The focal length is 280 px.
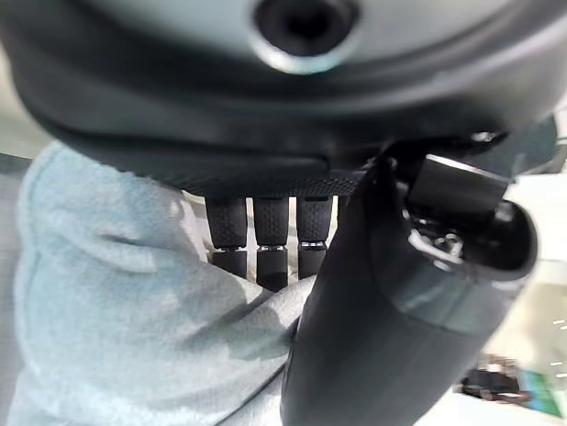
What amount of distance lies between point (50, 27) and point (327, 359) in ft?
0.296

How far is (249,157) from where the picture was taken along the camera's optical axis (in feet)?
0.219

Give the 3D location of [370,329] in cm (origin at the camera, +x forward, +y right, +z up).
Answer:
(6.4, 2.0, -2.7)

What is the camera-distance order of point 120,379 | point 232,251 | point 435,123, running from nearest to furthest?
1. point 435,123
2. point 120,379
3. point 232,251

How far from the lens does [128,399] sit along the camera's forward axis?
97 millimetres

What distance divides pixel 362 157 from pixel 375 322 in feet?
0.129

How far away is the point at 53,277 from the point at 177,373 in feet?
0.176

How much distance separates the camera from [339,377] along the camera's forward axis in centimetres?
7.3

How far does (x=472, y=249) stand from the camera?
0.061m

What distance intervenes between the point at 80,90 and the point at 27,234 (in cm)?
7.2

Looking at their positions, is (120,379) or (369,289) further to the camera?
(120,379)

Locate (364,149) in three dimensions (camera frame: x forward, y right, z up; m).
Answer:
(0.064, 0.019, 0.015)

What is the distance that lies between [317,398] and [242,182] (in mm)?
69

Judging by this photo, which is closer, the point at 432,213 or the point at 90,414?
the point at 432,213

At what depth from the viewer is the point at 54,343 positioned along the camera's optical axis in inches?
3.83

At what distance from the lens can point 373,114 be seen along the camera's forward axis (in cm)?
5.4

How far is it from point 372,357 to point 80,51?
0.284 feet

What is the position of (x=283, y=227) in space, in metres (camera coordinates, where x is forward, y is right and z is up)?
(0.133, 0.000, -0.007)

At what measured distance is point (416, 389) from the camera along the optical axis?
0.219 feet

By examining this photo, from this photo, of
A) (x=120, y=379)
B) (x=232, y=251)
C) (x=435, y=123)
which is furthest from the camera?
(x=232, y=251)

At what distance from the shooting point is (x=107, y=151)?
66 millimetres

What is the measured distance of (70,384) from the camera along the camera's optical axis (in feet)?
0.318

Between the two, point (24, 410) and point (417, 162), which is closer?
point (417, 162)
